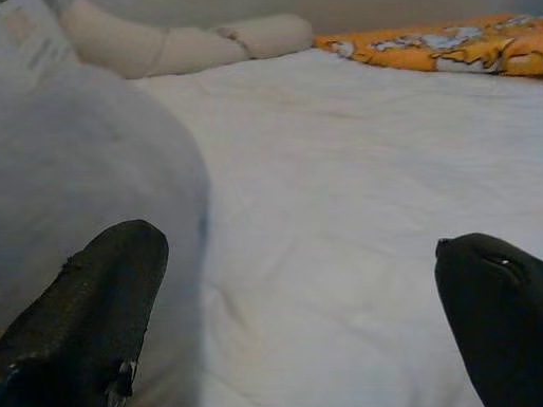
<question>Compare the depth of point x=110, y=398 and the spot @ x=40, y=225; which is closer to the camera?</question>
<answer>point x=110, y=398</answer>
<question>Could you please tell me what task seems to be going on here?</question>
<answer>The gripper seems to be handling or arranging soft items on a white cloth surface, though the exact task isn't clear.</answer>
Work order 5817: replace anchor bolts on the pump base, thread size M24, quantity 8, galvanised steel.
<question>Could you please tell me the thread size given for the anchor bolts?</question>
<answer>M24</answer>
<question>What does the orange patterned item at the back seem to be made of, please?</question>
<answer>Printed fabric</answer>
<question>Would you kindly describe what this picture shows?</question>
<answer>Two dark gripper fingers reach over a white cloth surface, with a pale grey item on the left, a beige rolled or stuffed item at the back left and an orange patterned cloth item at the back right.</answer>
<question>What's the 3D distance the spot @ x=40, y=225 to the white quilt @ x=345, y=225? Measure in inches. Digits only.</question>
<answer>14.0</answer>
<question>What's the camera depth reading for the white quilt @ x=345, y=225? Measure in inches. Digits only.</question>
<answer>21.0</answer>
